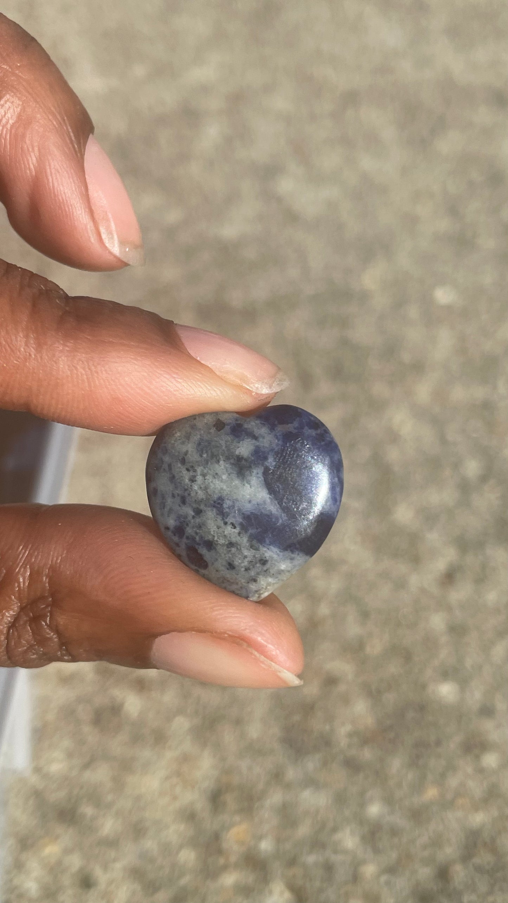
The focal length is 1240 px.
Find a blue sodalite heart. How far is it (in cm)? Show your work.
Position in the image: (246, 493)
Edge pixels: (150, 508), (342, 480)
Size in pixels = sqrt((342 - 150)**2 + (508 - 480)**2) = 194 px
Real size ~ 2.2 cm
Depth = focal length * real size / size in pixels = 1240 * 2.2 / 194 = 14.1 cm
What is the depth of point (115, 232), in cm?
15.1
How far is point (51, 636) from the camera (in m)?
0.14
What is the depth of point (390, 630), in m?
0.18
